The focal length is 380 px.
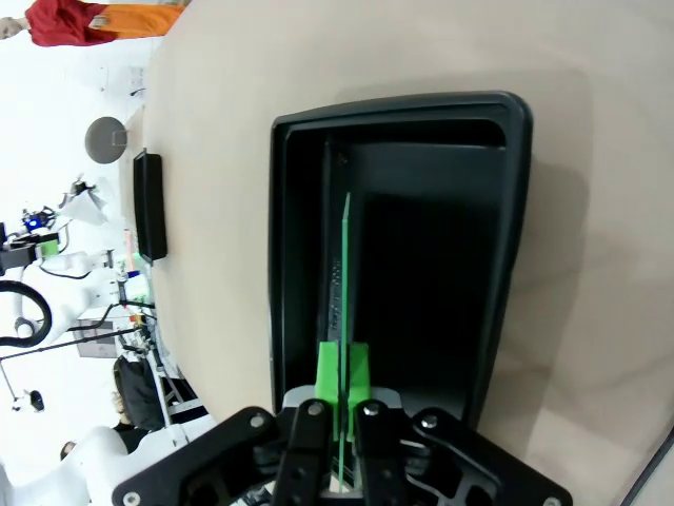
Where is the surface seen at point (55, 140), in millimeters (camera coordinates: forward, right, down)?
(2308, -2248, -993)

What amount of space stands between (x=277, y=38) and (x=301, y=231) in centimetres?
14.6

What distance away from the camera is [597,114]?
0.304 ft

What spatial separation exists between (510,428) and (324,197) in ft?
0.493

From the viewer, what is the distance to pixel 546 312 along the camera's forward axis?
0.120 meters

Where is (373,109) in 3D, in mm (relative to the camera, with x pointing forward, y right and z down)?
(134, 14, -59)

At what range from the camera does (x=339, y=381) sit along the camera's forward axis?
0.428ft

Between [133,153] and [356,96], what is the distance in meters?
1.800

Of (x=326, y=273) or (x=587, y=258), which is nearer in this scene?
(x=587, y=258)

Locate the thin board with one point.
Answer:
[344,285]

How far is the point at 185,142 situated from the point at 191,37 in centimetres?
13.9

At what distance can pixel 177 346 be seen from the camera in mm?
630

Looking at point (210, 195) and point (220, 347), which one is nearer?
point (210, 195)

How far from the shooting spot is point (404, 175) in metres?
0.164

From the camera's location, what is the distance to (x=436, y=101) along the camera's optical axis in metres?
0.111

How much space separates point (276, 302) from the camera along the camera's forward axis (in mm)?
210

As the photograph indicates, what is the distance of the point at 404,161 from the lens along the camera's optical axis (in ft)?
0.533

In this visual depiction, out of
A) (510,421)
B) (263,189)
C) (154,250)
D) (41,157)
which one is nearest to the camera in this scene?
(510,421)
